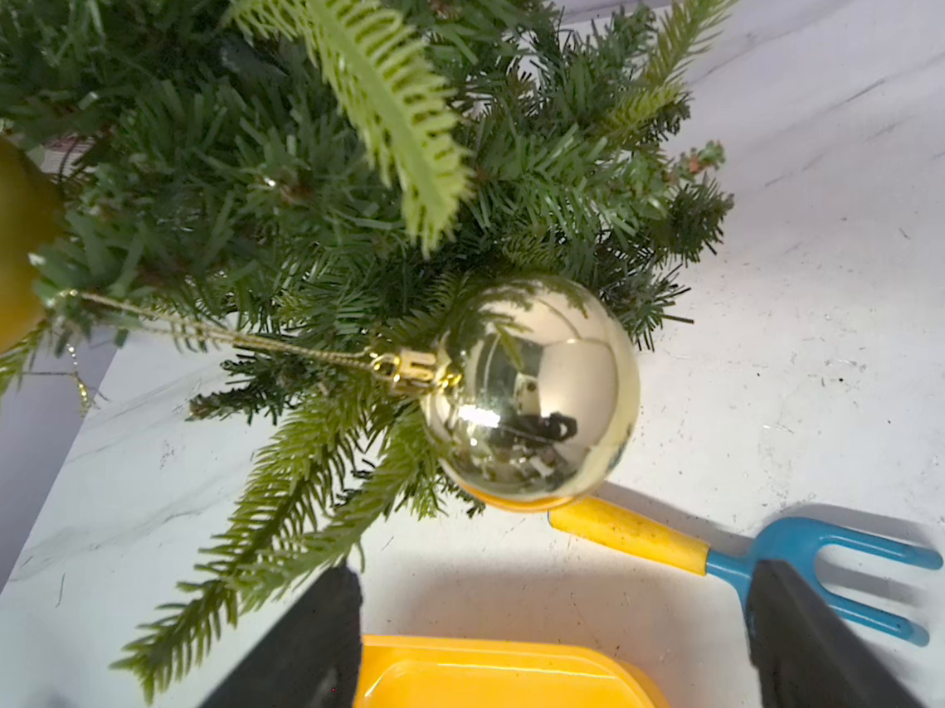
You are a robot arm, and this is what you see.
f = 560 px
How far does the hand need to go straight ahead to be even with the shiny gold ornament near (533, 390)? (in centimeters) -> Close to 4.6 centimeters.
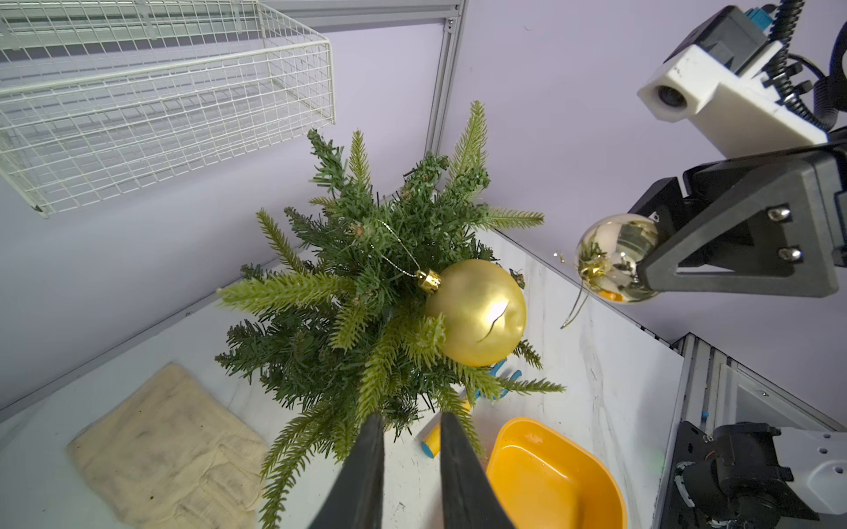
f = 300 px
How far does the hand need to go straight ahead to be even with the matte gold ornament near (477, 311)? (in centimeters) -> Close to 6.3 centimeters.
